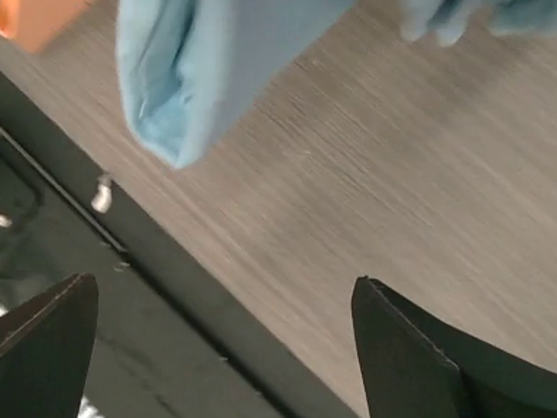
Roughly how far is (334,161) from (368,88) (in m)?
0.060

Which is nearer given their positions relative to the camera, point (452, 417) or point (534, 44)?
point (452, 417)

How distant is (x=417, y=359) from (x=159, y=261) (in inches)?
14.55

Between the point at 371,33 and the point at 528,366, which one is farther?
the point at 371,33

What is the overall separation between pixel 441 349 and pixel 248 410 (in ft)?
1.177

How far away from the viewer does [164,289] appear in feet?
1.484

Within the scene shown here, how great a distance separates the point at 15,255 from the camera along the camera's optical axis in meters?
0.446

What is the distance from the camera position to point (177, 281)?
1.478ft

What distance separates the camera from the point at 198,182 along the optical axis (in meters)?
0.444

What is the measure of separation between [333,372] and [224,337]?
0.088 m

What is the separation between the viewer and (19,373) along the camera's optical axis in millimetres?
93

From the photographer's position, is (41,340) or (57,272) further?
(57,272)

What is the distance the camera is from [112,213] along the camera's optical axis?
0.456 m

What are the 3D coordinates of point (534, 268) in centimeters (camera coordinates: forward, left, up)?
(42.5, -18.5, -4.3)

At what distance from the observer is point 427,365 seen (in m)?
0.099

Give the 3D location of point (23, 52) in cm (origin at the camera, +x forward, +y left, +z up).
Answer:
(45.9, 21.3, 13.1)

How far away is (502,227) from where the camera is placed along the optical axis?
16.85 inches

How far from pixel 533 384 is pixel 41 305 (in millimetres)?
94

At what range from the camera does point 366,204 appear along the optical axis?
0.435 m

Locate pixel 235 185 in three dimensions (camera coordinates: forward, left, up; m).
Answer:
(0.442, 0.034, 0.018)

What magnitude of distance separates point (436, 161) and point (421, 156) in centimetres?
1.1
